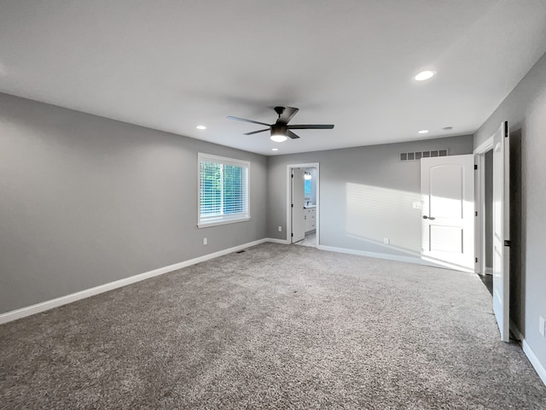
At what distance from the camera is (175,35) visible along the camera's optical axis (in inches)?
66.2

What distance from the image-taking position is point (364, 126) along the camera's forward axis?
3.86m

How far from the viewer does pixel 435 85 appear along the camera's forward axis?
2.41 m

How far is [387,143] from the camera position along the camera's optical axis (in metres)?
5.11

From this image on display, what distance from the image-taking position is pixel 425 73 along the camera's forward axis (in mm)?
2154

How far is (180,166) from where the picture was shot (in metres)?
4.52

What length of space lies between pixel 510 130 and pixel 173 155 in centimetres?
475

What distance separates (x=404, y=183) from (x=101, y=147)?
547 centimetres

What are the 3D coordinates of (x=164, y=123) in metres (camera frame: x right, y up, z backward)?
(-1.72, 1.29, -3.75)

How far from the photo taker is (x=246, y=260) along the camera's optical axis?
4.96 metres

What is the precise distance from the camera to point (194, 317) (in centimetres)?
270

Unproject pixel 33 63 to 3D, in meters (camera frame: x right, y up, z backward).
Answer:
(-2.05, 1.21, -2.04)

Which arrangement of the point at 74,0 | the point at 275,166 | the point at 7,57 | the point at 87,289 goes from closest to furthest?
1. the point at 74,0
2. the point at 7,57
3. the point at 87,289
4. the point at 275,166

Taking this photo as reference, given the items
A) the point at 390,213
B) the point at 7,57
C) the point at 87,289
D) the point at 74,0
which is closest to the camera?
the point at 74,0

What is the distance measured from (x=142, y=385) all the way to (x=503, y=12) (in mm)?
3433

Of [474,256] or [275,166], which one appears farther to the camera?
[275,166]

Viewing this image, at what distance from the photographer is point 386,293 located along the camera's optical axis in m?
3.36

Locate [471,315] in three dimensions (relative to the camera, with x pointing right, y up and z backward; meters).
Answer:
(2.30, -1.28, -2.75)

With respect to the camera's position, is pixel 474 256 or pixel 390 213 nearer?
pixel 474 256

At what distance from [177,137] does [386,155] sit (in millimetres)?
4315

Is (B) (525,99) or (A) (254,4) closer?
(A) (254,4)

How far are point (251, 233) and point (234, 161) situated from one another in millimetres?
1942

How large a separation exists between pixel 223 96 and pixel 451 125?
12.0ft
